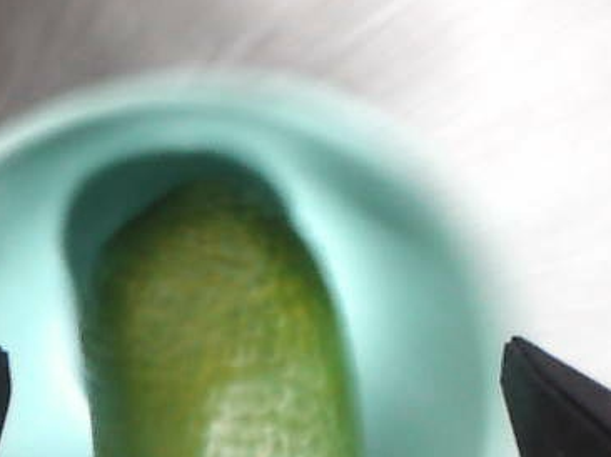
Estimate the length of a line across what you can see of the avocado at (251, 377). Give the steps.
Physical span ≈ 5.2 cm
Edge pixels: (93, 389), (347, 371)
Apparent span = √((347 − 93)² + (389 − 371)²) = 255 px
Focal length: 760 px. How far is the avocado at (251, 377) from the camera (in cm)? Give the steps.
Distance from the camera = focal length × physical span ÷ apparent span = 760 × 5.2 ÷ 255 = 15.5 cm
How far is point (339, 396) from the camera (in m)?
0.157
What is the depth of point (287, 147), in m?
0.177
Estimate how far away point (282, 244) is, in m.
0.151
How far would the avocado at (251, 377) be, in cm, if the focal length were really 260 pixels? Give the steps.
Distance from the camera = focal length × physical span ÷ apparent span = 260 × 5.2 ÷ 255 = 5.3 cm
